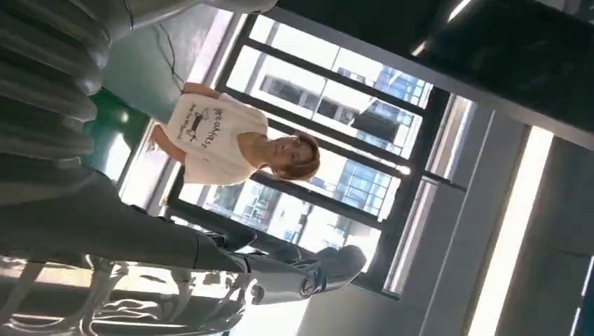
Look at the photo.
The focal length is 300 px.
**Camera-to-spot at (573, 29) range?
a: 55.9 centimeters b: 21.9 centimeters c: 35.0 centimeters**
c

**What's nearer the camera in this picture, the spot at (298, 107) or the spot at (375, 31)?
a: the spot at (375, 31) b: the spot at (298, 107)**
a

**I want to know how far the spot at (269, 233) is from the camera.
a: 185.0 centimeters b: 622.4 centimeters c: 277.2 centimeters d: 415.4 centimeters**
c

**Tell me how far into the scene the spot at (335, 35) sits, measured from the camera.
a: 24.6 centimeters b: 39.2 centimeters**
b

**From the spot at (573, 29), how far is the spot at (335, 35)?
a: 27.5 centimeters b: 6.3 centimeters c: 13.1 centimeters**
a

